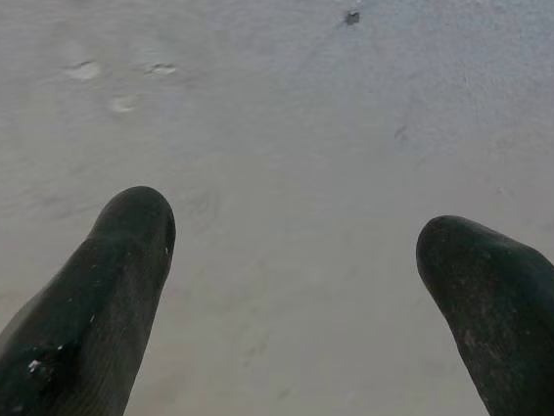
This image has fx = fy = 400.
Checking: how far is the surface at (314, 126) from my camera right now in cm? Answer: Its depth is about 28 centimetres.
As seen in the photo, which lies farther from the camera: the surface at (75, 174) or the surface at (342, 196)? Answer: My answer is the surface at (342, 196).
Report the point-to-point distance between the surface at (457, 148) and the surface at (541, 261). (in cm) Answer: It's about 26 centimetres.
What's the distance to the surface at (516, 392) from the camera position in cm? Answer: Estimated at 7 centimetres.
Relative to the surface at (541, 261), how far back does the surface at (457, 148) sit in cm? Answer: About 23 centimetres further away.
What depth does the camera see the surface at (35, 5) at in cm? Answer: It's 21 centimetres away.
